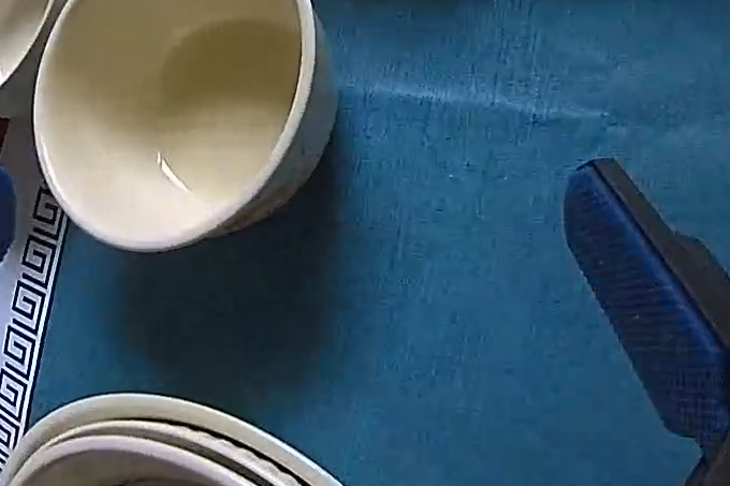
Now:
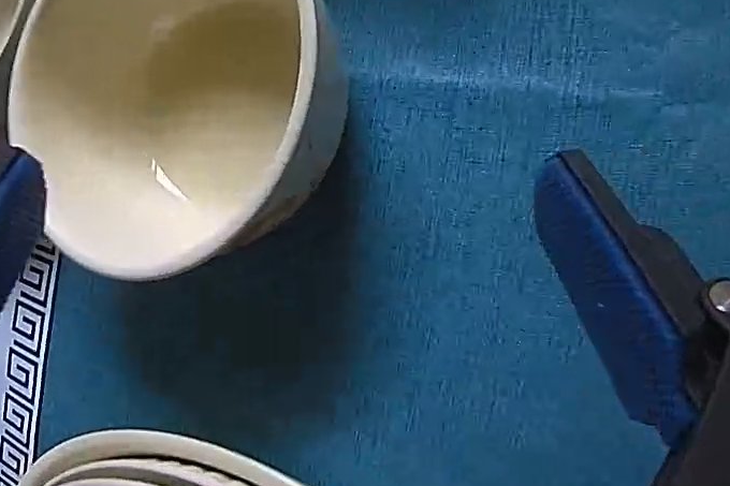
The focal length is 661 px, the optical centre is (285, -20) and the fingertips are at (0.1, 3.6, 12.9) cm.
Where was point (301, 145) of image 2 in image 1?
[293, 146]
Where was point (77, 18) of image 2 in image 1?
[99, 26]
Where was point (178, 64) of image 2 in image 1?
[190, 71]
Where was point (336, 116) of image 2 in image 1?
[325, 123]
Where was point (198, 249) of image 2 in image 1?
[199, 227]
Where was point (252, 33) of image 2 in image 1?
[258, 47]
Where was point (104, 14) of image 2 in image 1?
[124, 23]
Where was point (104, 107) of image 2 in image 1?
[121, 106]
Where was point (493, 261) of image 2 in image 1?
[458, 255]
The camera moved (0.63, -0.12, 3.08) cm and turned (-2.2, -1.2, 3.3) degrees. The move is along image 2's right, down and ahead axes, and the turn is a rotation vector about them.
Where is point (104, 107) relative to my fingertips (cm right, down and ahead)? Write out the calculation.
In image 1: (121, 106)
Lens distortion: small
Without the rotation = (121, 106) rotated by (2.2, 1.2, -3.3) degrees = (143, 88)
Parallax in x = 143 - 104 = 39 px
Pixels from centre = 143 - 285 = -142 px
Depth = (focal length * move right - pixels from centre * move ahead) / parallax = (661 * 0.63 - (-142) * 3.08) / 39 = (416.43 - (-437.36)) / 39 = 853.79 / 39 = 21.9 cm
Right of the camera: about -6.2 cm
Down from the camera: about 4.4 cm
Offset = (right, down, depth) - fingertips = (-6.2, 4.4, 21.9) - (0.1, 3.6, 12.9) = (-6.3, 0.8, 9.0) cm
Would the fingertips close on that exact spot? no
